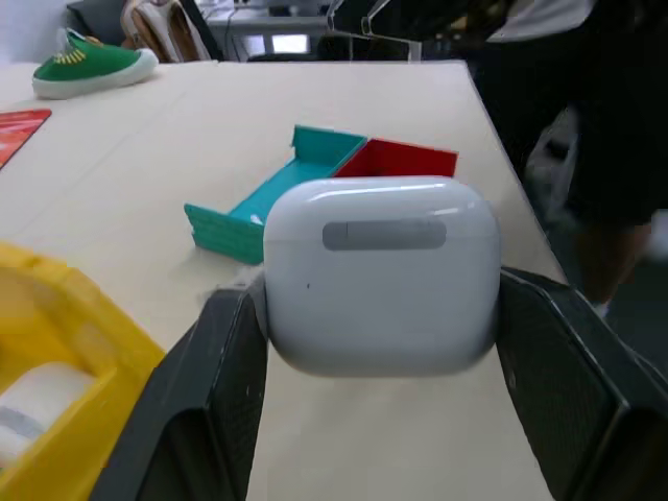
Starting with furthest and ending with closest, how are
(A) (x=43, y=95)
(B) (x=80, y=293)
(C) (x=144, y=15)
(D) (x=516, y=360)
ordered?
1. (C) (x=144, y=15)
2. (A) (x=43, y=95)
3. (B) (x=80, y=293)
4. (D) (x=516, y=360)

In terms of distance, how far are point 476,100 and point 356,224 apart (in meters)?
0.529

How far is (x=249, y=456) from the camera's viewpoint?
0.077 m

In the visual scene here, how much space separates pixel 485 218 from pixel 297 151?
12.52 inches

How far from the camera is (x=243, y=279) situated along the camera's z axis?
0.090 meters

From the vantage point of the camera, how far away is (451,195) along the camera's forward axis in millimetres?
85

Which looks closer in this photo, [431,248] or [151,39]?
[431,248]

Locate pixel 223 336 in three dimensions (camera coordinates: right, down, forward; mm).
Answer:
(-18, 14, 69)

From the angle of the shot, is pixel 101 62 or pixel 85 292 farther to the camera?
pixel 101 62

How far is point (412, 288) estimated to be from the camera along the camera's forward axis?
86 millimetres

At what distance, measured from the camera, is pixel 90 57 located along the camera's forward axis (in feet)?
1.956

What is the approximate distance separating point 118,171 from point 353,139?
0.757 ft

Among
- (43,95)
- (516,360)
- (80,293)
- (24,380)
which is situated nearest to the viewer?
(516,360)

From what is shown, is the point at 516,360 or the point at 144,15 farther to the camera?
the point at 144,15

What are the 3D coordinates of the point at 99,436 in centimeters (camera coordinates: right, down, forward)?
(-8.2, 6.4, 14.4)

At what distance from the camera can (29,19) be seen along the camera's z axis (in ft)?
2.711

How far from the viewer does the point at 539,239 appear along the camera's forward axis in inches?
11.31

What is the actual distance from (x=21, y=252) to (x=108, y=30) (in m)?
1.026

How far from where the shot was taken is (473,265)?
84 mm

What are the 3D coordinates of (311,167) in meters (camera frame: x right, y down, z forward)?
(-0.019, -0.079, 0.377)

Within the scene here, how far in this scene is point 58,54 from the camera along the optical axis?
1.931ft

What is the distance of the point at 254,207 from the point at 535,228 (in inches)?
8.38

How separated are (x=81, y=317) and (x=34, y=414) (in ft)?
0.210
